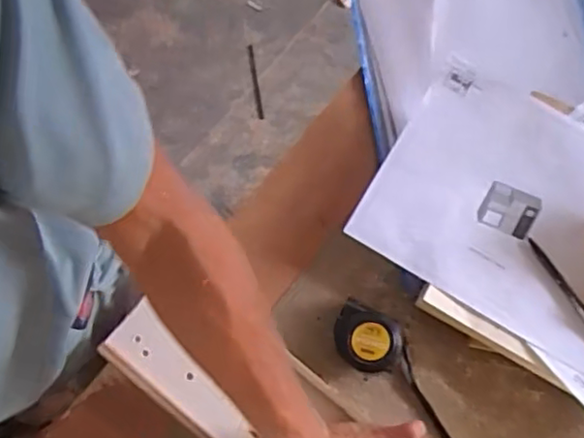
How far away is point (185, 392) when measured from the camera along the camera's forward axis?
0.60 metres

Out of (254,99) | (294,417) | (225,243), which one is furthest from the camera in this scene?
(254,99)

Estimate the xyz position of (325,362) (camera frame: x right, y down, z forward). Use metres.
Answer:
(0.032, 0.137, 0.614)

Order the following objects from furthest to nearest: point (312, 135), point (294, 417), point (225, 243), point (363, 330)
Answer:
point (312, 135) > point (363, 330) > point (294, 417) > point (225, 243)

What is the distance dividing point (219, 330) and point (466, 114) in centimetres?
33.9

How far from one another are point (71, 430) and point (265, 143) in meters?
0.99

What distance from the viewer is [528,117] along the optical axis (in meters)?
0.63

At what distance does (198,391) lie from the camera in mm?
604

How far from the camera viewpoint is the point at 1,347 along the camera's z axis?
46.7 cm

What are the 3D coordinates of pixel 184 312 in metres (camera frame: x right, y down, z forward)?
(-0.077, 0.067, 0.461)

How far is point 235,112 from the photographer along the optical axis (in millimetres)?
1561

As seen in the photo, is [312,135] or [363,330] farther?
[312,135]

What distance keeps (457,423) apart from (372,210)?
22.3cm

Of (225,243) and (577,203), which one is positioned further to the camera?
(577,203)

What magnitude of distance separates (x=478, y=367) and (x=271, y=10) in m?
1.22

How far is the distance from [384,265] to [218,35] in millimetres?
1098

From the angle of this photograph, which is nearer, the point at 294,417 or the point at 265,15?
the point at 294,417

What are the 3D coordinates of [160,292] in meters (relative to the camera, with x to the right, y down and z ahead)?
(-0.093, 0.052, 0.454)

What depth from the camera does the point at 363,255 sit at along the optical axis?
65.0cm

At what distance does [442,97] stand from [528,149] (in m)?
0.10

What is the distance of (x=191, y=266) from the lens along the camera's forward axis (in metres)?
0.42

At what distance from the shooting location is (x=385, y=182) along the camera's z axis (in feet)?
2.06

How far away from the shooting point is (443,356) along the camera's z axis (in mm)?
634
